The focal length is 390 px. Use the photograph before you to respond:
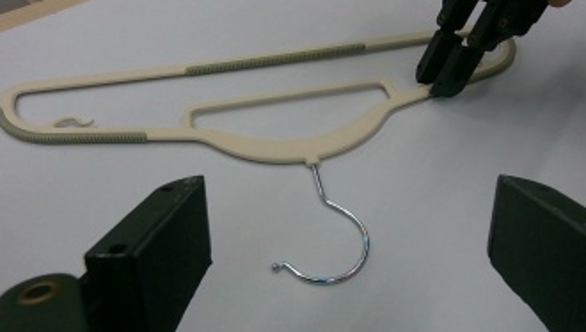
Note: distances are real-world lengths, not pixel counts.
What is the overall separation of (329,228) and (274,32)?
220 millimetres

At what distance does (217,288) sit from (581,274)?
155 millimetres

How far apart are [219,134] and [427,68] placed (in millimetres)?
159

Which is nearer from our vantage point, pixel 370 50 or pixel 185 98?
pixel 185 98

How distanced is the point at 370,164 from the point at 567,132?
0.480 feet

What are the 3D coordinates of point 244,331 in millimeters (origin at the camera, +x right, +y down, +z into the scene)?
(-22, 74, 173)

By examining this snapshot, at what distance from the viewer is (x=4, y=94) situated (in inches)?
11.75

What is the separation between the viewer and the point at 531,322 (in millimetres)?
170

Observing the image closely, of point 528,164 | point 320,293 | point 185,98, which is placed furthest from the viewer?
point 185,98

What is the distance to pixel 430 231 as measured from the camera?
0.672ft

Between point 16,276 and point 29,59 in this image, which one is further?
point 29,59

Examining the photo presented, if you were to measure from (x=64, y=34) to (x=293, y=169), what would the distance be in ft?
0.898

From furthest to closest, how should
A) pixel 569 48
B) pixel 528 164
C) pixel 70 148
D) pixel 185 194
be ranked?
pixel 569 48, pixel 70 148, pixel 528 164, pixel 185 194

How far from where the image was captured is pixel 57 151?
10.16 inches

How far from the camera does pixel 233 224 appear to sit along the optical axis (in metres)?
0.213

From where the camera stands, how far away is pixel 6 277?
0.647ft

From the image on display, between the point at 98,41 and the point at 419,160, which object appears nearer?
the point at 419,160

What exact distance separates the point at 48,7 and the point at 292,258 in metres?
0.442

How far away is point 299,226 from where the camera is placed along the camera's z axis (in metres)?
0.211

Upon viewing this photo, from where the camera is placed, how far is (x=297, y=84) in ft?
0.987

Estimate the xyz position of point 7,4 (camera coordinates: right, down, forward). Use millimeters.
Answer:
(-1339, -762, 1912)

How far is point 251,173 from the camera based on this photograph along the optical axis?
23.9cm

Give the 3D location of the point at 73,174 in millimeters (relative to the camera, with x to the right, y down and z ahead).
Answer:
(-133, 6, 244)
